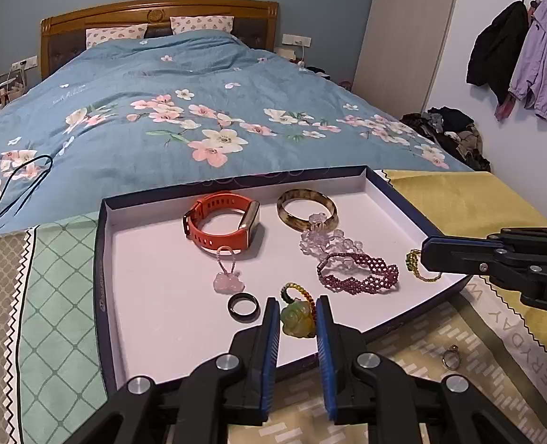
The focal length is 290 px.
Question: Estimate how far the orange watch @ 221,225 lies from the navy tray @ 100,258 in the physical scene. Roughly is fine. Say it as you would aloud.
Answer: Twelve centimetres

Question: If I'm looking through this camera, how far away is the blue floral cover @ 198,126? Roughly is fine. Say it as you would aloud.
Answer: Fifty-eight centimetres

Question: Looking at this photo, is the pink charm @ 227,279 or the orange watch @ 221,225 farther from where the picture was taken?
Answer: The orange watch

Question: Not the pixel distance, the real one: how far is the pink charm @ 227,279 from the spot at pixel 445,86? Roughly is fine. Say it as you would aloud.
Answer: Two hundred seven centimetres

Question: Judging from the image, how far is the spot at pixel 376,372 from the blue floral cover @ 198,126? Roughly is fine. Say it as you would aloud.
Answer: Fifty-nine centimetres

